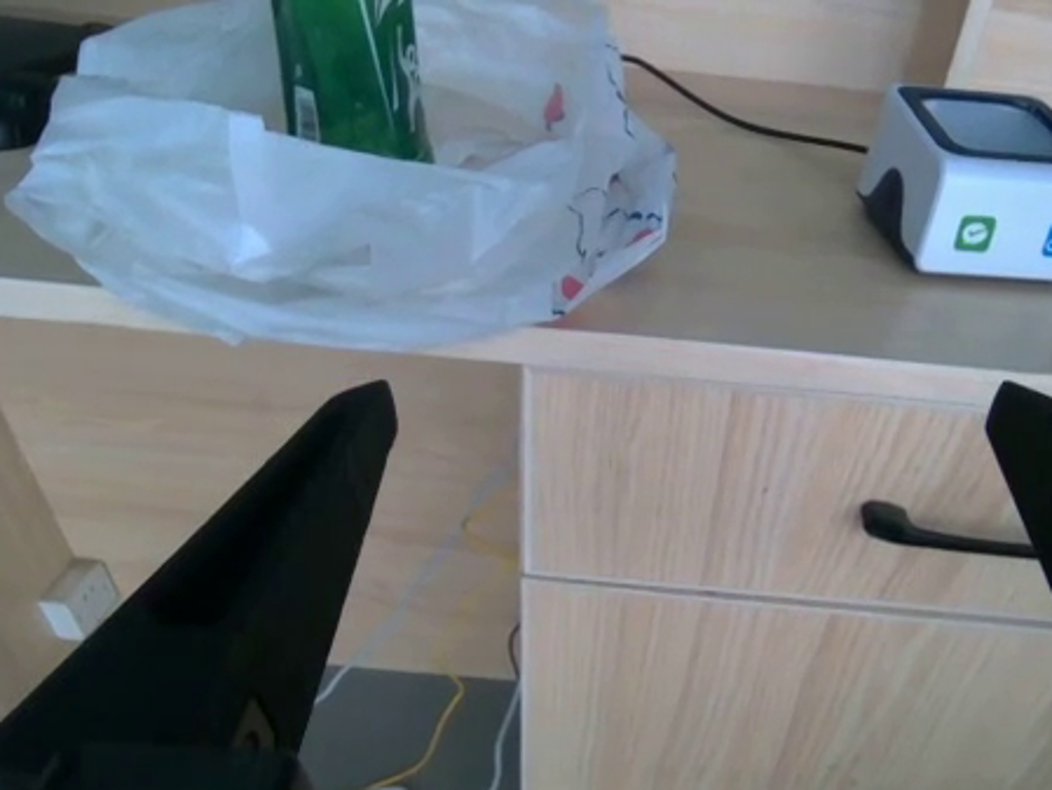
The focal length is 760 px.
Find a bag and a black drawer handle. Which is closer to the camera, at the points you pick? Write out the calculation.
Bag: at (263, 235), depth ≈ 20.3 cm
Black drawer handle: at (889, 526), depth ≈ 36.3 cm
Compare the depths: 20.3 < 36.3
Answer: bag
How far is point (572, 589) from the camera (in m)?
0.423
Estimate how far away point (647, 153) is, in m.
0.341
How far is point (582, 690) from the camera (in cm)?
47.5
